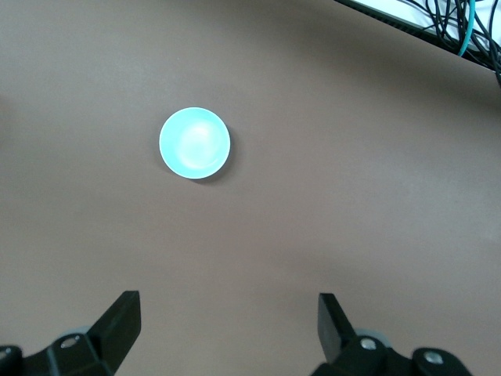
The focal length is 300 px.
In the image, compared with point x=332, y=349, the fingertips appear higher.
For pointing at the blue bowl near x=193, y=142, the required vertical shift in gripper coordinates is up.
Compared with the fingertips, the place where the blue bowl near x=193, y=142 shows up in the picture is higher.
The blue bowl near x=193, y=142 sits 0.421 m from the gripper's fingertips.
